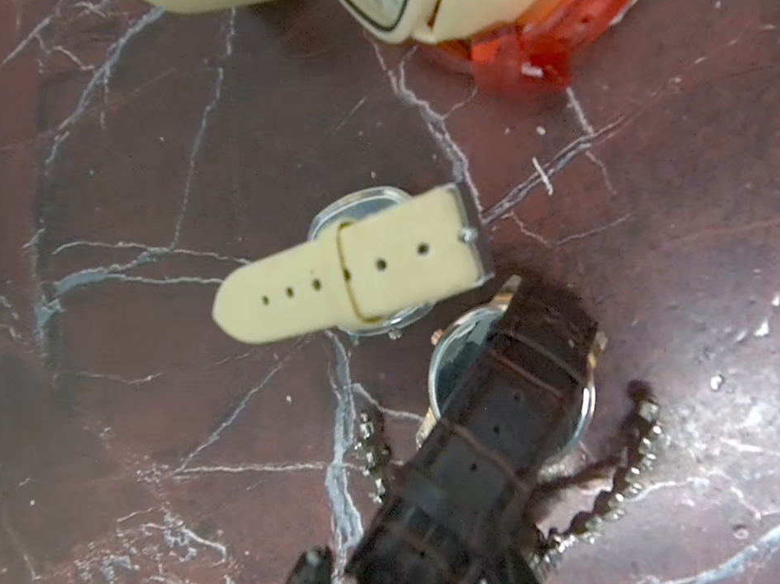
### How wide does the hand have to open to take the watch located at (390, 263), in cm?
1.7

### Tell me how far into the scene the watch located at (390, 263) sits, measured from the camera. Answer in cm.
8.3

